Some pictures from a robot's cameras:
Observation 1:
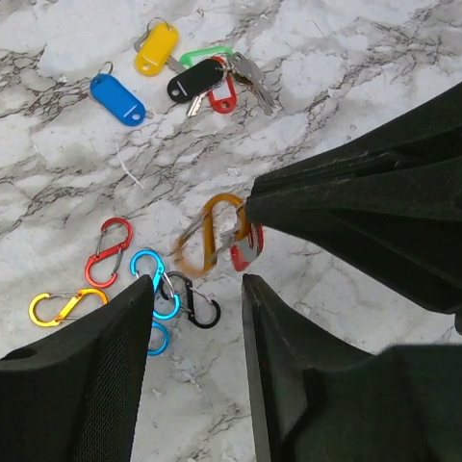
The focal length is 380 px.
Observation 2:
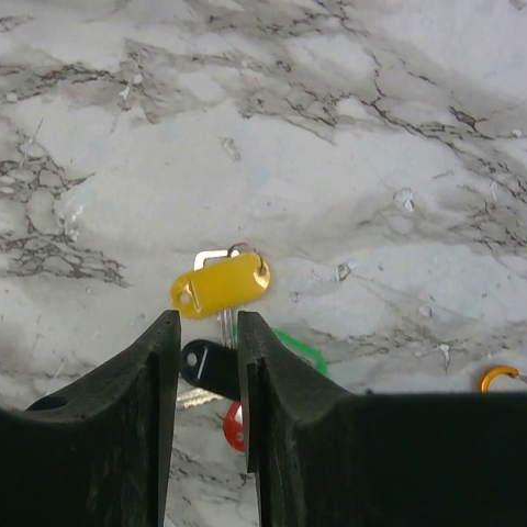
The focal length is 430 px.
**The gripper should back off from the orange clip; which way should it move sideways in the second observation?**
Left

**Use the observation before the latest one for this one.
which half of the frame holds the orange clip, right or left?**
Left

